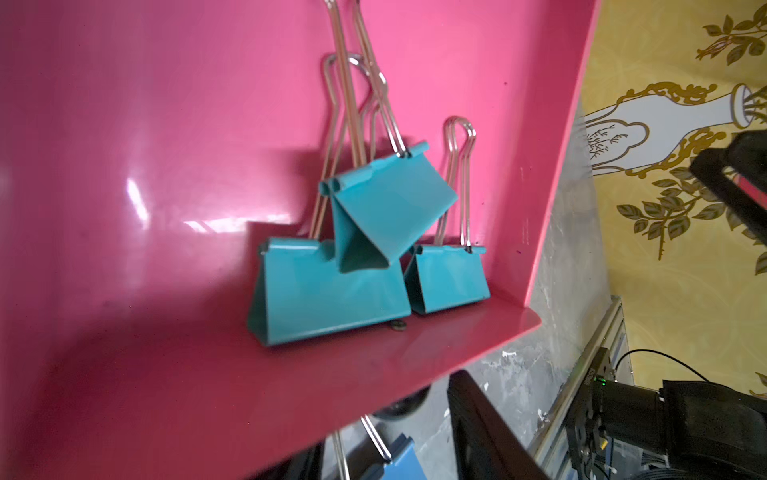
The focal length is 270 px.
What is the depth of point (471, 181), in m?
0.136
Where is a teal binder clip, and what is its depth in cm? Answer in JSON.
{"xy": [446, 282], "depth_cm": 11.6}
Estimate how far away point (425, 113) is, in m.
0.110
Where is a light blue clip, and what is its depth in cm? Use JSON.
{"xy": [390, 199], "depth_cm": 7.8}
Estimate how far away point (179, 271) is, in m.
0.067
